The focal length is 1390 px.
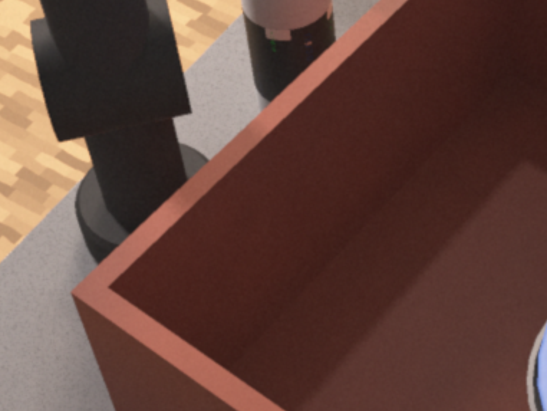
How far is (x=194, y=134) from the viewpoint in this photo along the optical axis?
3.303ft

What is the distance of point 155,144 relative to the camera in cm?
86.2

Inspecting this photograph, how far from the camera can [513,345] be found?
2.851 ft

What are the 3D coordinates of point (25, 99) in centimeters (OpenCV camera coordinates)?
(-35.2, -15.0, 198.9)

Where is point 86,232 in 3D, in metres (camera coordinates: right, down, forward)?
(-0.123, 0.017, 0.921)

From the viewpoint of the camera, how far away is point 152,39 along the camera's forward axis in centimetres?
80.3

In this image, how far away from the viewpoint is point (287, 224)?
2.781 ft

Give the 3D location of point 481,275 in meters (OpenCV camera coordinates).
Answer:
(0.136, 0.045, 0.904)

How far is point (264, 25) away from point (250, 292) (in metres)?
0.18

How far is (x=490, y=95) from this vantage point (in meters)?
1.00

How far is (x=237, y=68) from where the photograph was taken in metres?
1.04

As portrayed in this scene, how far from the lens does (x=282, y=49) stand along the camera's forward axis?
0.92 meters

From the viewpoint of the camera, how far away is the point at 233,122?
101.0 centimetres
